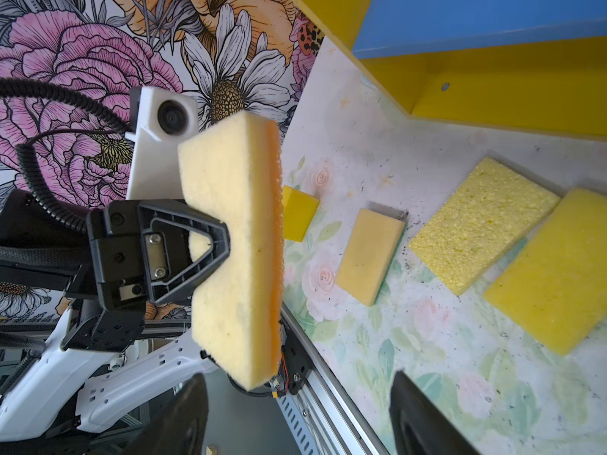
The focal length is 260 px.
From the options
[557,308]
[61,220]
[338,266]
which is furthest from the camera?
[338,266]

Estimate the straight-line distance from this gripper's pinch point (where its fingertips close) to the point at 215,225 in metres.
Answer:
0.08

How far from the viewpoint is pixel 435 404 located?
10.91 inches

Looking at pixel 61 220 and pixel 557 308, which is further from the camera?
pixel 557 308

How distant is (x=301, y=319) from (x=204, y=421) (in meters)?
0.39

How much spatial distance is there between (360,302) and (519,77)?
0.987 ft

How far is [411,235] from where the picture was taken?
0.34 m

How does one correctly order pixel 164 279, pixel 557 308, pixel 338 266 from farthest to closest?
pixel 338 266 > pixel 557 308 > pixel 164 279

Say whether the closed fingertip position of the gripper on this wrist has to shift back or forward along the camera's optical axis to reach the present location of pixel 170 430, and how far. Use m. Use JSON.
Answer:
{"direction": "back", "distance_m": 0.030}

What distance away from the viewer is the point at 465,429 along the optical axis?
254 millimetres

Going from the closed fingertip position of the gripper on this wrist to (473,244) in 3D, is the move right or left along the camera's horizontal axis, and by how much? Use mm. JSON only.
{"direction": "right", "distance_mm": 181}

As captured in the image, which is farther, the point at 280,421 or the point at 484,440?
the point at 280,421

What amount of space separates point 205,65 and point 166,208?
1.561 ft

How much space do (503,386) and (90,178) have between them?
0.69 meters

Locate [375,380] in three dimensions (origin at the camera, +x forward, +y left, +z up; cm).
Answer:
(33.3, -9.5, -19.1)

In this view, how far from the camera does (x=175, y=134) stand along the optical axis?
18.6 cm

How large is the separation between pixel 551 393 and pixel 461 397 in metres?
0.07

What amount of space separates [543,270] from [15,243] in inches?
16.36

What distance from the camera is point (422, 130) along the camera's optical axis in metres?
0.35

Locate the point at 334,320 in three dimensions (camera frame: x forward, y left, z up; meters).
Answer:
(0.402, -0.048, -0.140)

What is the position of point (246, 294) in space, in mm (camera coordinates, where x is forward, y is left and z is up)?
(115, 27, -29)

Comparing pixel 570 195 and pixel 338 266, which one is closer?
pixel 570 195

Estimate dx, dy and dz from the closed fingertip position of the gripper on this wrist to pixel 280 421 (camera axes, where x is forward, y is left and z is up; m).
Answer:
(0.351, 0.038, -0.272)

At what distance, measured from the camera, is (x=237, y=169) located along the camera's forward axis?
0.377ft

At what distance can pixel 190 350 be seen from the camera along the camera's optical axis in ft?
1.21

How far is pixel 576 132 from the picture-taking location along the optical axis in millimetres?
235

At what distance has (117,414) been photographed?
13.12 inches
